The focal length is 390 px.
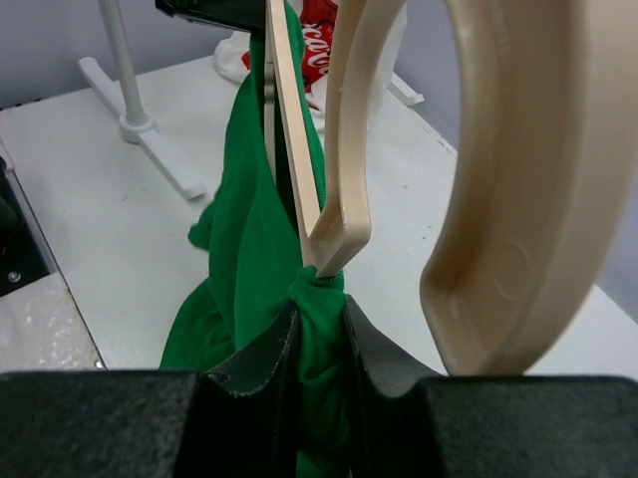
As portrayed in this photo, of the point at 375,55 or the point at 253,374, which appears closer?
the point at 253,374

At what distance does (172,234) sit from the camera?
58.5 centimetres

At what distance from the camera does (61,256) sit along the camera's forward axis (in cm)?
53.8

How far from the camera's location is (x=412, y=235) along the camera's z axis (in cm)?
66.1

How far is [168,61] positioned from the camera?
32.15 inches

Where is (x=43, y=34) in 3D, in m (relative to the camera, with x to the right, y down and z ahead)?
(-0.474, -0.353, 0.648)

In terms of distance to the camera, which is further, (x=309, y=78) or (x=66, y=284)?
(x=309, y=78)

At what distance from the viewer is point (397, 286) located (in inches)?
23.86

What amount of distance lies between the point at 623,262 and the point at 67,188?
91.1cm

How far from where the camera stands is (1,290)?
1.620ft

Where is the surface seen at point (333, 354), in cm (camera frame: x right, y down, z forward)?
(0.2, 3.2, 11.6)

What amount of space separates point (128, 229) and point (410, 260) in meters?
0.435

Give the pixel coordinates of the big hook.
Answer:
(518,179)

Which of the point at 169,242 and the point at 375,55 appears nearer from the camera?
the point at 375,55

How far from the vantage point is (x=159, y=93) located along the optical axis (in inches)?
28.76

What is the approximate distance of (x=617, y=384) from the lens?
0.107ft

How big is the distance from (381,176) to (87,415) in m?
0.708

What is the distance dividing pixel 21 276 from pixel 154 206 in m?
0.192
